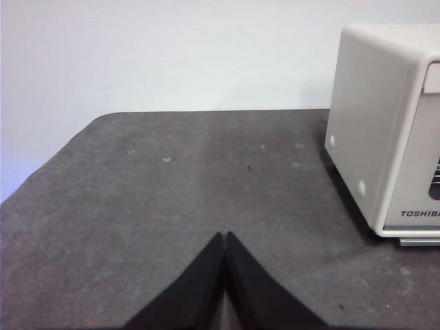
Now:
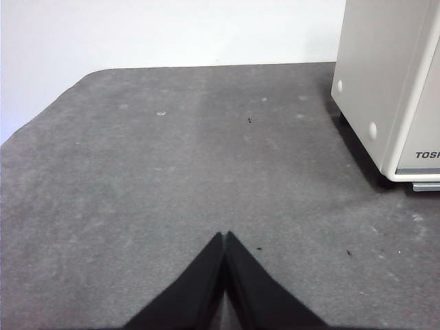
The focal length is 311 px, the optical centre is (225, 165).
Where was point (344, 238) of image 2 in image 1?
[337, 292]
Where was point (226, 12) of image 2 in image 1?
[228, 64]
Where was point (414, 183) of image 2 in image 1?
[400, 239]
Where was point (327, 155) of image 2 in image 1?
[322, 206]
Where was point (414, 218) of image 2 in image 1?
[402, 271]
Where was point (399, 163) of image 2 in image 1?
[386, 220]
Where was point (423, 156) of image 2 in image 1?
[408, 214]
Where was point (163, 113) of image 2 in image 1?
[169, 159]
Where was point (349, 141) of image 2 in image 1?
[342, 191]
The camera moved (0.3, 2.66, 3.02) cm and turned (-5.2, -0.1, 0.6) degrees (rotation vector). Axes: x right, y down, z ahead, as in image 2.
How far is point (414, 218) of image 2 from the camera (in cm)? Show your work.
In image 1: (402, 271)
Lens distortion: small
With the camera's turn undone = (402, 271) rotated by (5.2, 0.1, -0.6) degrees = (399, 239)
Parallax in y = 239 - 218 = 21 px
Pixels from centre = 239 - 165 = 74 px
Depth = (focal length · move down - pixels from centre · move ahead) / parallax = (311 · 2.66 - 74 · 3.02) / 21 = (827.26 - 223.48) / 21 = 603.78 / 21 = 28.8 cm
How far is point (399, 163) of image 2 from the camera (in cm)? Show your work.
In image 1: (386, 220)
Lens distortion: small
With the camera's turn undone = (386, 220) rotated by (5.2, 0.1, -0.6) degrees = (385, 190)
Parallax in y = 190 - 163 = 27 px
Pixels from centre = 190 - 165 = 25 px
Depth = (focal length · move down - pixels from centre · move ahead) / parallax = (311 · 2.66 - 25 · 3.02) / 27 = (827.26 - 75.5) / 27 = 751.76 / 27 = 27.8 cm
